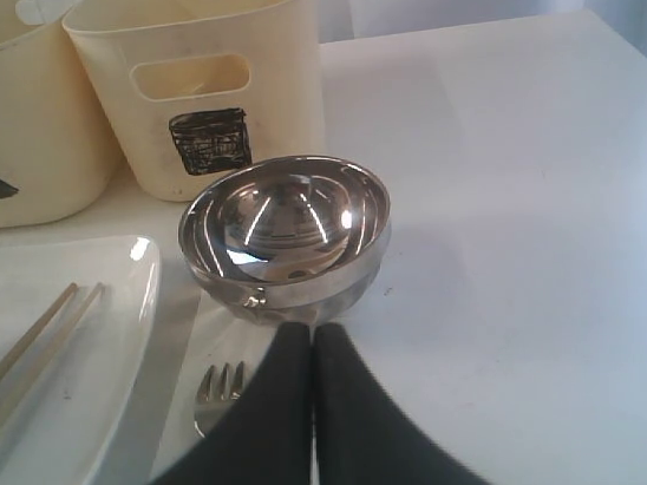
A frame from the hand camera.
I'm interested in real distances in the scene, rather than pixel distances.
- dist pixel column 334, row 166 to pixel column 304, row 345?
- 10.7 in
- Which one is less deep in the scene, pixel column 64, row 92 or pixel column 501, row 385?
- pixel column 501, row 385
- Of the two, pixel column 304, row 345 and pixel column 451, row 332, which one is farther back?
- pixel column 451, row 332
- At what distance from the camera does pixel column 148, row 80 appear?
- 16.3 in
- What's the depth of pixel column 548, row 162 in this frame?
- 18.3 in
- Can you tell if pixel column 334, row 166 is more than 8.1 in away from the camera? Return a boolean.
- true
